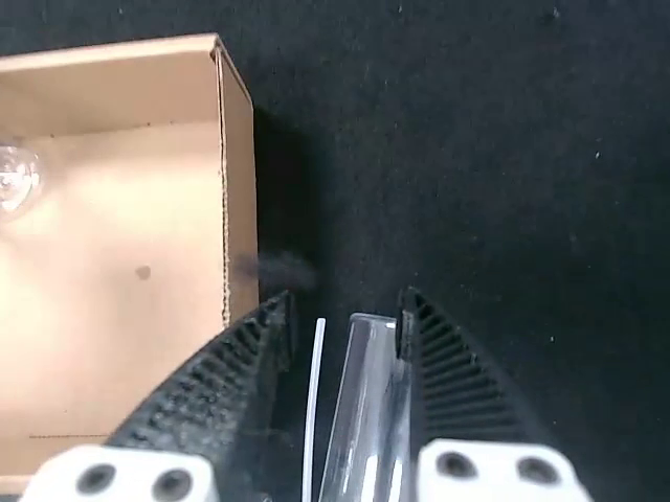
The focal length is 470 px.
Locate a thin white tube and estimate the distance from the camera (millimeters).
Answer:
(314, 397), 191 millimeters

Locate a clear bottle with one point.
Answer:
(366, 409)

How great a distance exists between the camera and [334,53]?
0.21 m

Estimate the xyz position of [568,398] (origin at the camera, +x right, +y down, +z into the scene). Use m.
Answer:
(0.090, 0.058, 0.179)

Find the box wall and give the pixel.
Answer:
(236,188)

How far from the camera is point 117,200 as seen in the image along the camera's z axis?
0.707ft

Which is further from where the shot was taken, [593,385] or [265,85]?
[265,85]

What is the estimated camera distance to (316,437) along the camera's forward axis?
7.43 inches

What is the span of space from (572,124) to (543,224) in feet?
0.14

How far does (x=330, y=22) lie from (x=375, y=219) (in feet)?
0.31

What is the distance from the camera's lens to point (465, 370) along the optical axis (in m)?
0.10

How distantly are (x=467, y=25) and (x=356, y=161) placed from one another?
0.08 metres

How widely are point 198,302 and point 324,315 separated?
0.05 m

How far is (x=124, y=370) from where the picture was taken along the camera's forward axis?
20.3 centimetres

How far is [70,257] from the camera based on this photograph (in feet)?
0.70

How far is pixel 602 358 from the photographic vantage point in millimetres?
180

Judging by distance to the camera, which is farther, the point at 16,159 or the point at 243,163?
the point at 16,159

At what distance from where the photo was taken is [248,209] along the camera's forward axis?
0.630 ft

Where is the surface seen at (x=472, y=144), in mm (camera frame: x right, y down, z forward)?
(60, -42, 198)
